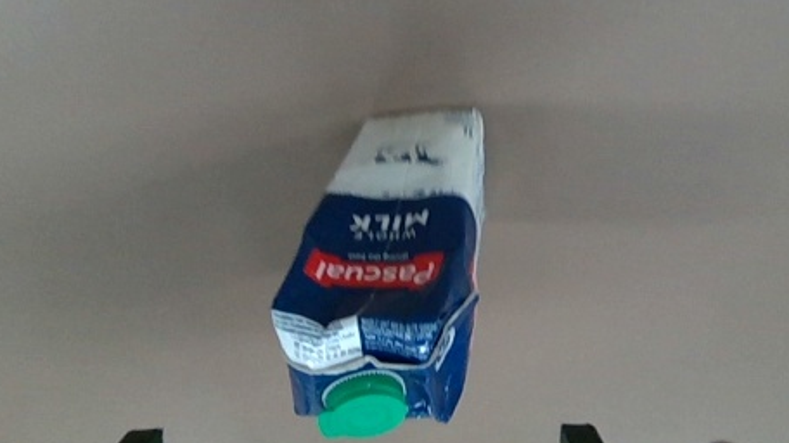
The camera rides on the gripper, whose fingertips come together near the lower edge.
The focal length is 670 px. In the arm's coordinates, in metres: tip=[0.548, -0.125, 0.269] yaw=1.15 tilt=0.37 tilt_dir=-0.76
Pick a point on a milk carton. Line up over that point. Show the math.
Milk carton: pixel (374, 303)
Going straight down, the gripper lands at: (441, 91)
Gap right in the picture ≈ -0.011 m
Gap up in the picture ≈ -0.024 m
Picture right, in the arm's axes = (cos(yaw), sin(yaw)) = (cos(1.15), sin(1.15)) = (0.408, 0.913)
Picture up, in the arm's axes = (-sin(yaw), cos(yaw)) = (-0.913, 0.408)
Move = gap right * picture right + gap up * picture up = -0.011 * (0.408, 0.913) + (-0.024) * (-0.913, 0.408) = (0.017, -0.020) m
New position = tip + move = (0.548, -0.125) + (0.017, -0.020) = (0.565, -0.145) m
Length of the move = sqrt(0.017^2 + (-0.020)^2) = 0.026 m
Lined up before the move (within 0.02 m)? 0.026 >= 0.02, so no
